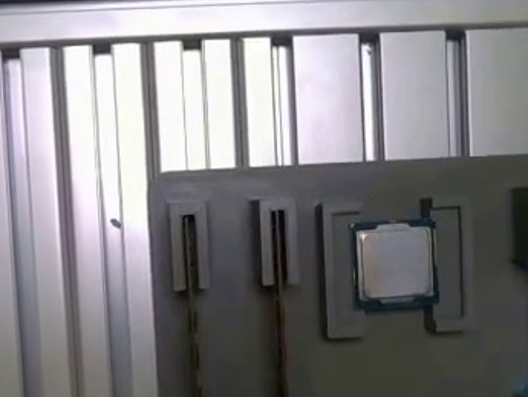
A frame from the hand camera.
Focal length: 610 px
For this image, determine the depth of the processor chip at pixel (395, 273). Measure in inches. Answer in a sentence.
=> The camera sees the processor chip at pixel (395, 273) at a depth of 10 inches.
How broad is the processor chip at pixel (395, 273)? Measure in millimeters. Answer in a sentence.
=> The processor chip at pixel (395, 273) has a width of 34 millimeters.
